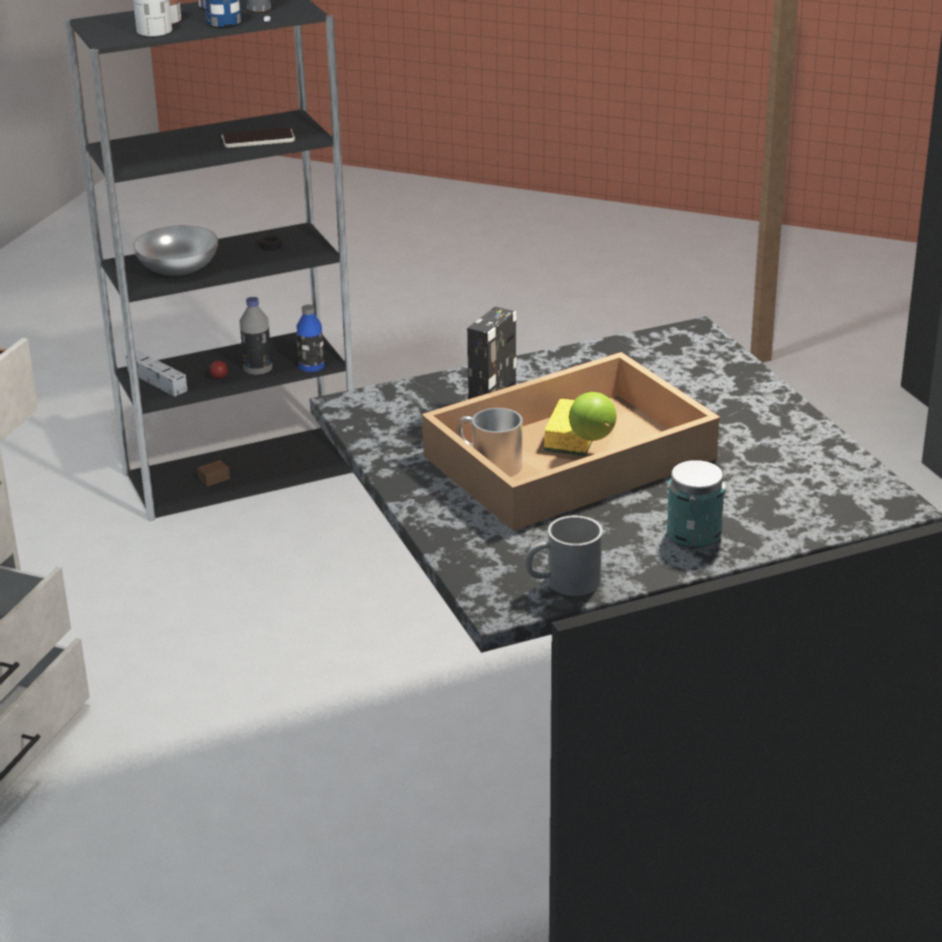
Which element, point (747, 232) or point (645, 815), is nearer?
point (645, 815)

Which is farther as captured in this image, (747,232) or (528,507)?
(747,232)

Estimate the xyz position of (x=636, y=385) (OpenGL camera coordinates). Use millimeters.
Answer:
(269, 139, -3043)

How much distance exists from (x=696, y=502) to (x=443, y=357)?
2568 mm

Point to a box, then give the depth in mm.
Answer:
[492, 352], 2947 mm

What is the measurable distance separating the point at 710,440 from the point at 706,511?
0.251 metres

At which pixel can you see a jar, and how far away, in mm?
(695, 504), 2664 mm

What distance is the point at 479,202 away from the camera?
611.5 cm

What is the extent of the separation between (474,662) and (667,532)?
1.307 meters

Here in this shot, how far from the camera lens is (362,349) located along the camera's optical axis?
522.5cm

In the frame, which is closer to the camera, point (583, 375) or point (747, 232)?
point (583, 375)

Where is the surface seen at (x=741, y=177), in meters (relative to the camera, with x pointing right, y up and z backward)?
(0.854, 0.925, -5.894)

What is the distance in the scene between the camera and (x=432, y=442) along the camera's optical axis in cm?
290.3

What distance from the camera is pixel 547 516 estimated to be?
2.781 m

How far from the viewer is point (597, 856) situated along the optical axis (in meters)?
2.429

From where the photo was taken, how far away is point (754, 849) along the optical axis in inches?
100.13

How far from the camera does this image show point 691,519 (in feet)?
8.786

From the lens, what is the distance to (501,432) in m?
2.834

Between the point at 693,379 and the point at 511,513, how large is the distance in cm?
56.0
